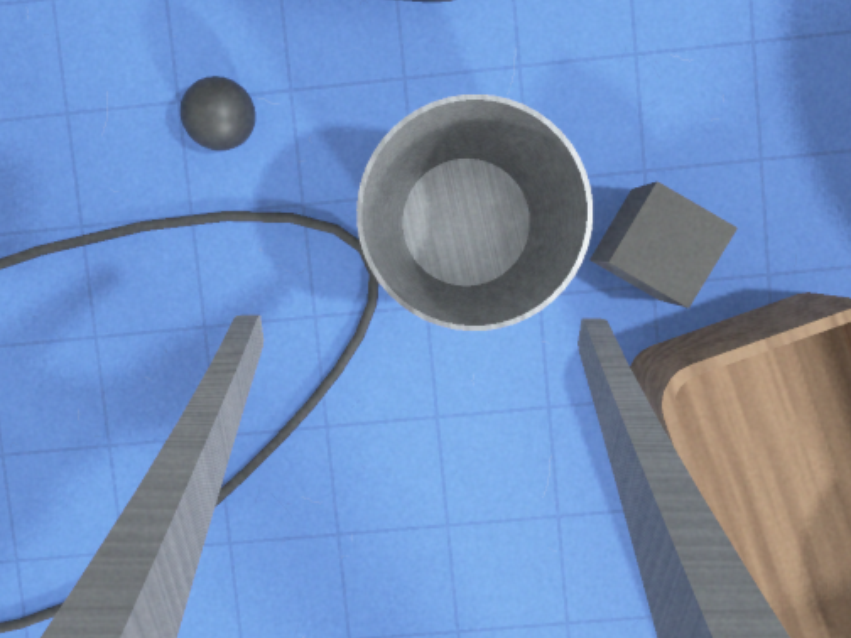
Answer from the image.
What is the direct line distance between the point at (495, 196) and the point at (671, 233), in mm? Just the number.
69
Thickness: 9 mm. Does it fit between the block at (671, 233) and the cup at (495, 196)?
Yes.
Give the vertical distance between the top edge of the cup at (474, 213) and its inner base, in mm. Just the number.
77
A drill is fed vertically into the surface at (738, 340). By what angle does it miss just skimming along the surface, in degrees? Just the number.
1
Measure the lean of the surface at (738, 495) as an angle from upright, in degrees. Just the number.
90
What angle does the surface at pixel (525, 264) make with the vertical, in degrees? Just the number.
11
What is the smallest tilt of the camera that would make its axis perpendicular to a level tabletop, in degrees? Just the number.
7
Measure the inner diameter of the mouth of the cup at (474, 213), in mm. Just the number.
65
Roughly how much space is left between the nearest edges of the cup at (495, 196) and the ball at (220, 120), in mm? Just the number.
60
